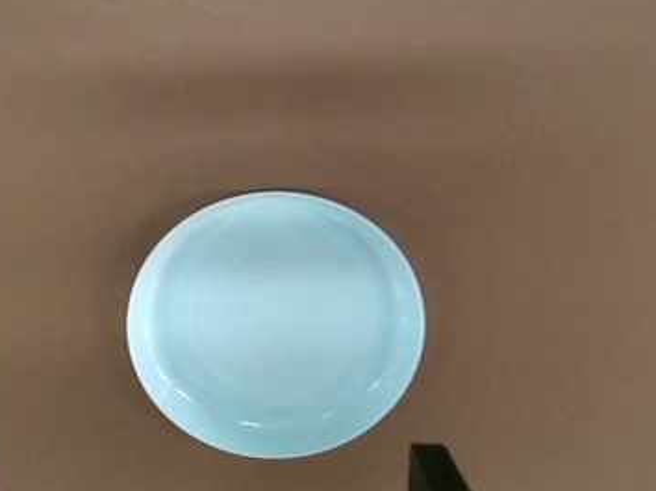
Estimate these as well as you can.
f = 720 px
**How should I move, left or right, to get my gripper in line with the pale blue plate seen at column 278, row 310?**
Right

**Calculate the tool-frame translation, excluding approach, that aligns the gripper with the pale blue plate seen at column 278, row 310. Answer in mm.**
Right by 30 mm, down by 44 mm

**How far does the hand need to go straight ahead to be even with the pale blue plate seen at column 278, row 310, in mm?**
~292 mm

